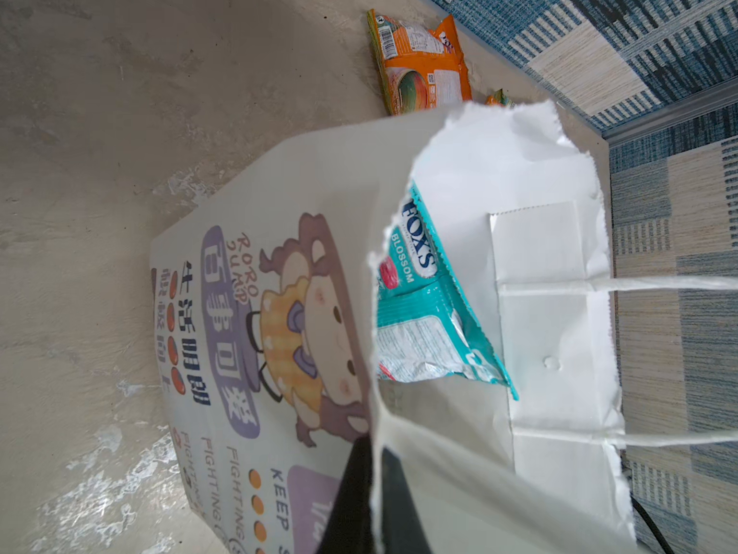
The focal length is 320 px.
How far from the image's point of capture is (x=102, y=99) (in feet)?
0.88

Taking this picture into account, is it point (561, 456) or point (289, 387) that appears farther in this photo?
point (561, 456)

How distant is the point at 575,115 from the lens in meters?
0.72

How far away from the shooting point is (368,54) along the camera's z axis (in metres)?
0.41

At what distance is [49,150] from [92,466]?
0.23 metres

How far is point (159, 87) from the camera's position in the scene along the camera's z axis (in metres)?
0.29

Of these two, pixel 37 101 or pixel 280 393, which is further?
pixel 37 101

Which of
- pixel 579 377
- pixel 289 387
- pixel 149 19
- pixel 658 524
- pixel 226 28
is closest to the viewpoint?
pixel 289 387

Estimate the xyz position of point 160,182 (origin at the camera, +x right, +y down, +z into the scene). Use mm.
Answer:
(-183, -78, 284)

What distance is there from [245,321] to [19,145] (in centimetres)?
25.6

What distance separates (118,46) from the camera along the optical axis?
275 mm

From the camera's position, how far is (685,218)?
2.212ft

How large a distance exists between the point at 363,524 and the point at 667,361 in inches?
34.87

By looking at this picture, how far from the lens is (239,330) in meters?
0.14

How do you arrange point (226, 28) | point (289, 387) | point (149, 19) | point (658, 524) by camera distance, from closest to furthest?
point (289, 387)
point (149, 19)
point (226, 28)
point (658, 524)

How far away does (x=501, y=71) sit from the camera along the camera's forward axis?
57.0 cm

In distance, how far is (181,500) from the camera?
10.85 inches

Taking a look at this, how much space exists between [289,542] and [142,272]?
9.36 inches

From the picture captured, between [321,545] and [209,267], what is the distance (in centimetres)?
13.1

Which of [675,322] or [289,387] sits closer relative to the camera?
[289,387]

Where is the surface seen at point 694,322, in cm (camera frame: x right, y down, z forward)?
(66.0, 8.6, 64.3)

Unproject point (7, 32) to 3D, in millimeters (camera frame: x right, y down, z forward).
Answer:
(-271, -172, 240)

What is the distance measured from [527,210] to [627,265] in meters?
0.79
